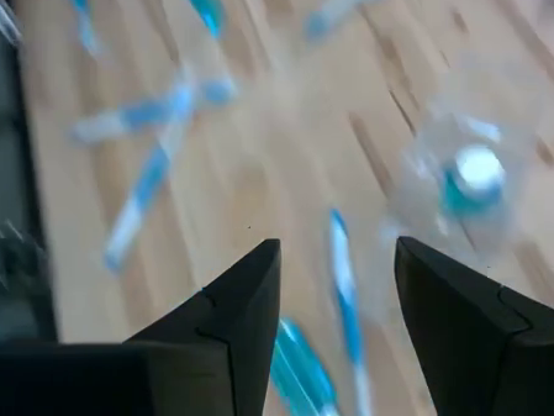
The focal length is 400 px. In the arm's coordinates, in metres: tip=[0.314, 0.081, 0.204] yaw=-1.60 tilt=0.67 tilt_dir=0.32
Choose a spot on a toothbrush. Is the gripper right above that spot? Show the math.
Toothbrush: at (347, 305)
Spot straight below the gripper: (394, 286)
Error right in the image ≈ -0.038 m
Error up in the image ≈ -0.014 m
Image right, in the arm's axes = (cos(yaw), sin(yaw)) = (cos(-1.60), sin(-1.60)) = (-0.029, -1.000)
Image up, in the arm's axes = (-sin(yaw), cos(yaw)) = (1.000, -0.029)
Move = error right × image right + error up × image up = -0.038 × (-0.029, -1.000) + (-0.014) × (1.000, -0.029) = (-0.013, 0.038) m
Target = tip + move = (0.314, 0.081) + (-0.013, 0.038) = (0.301, 0.119) m
Distance to move = √((-0.013)² + 0.038²) = 0.040 m
Lined up (within 0.02 m)? 0.040 ≥ 0.02, so no
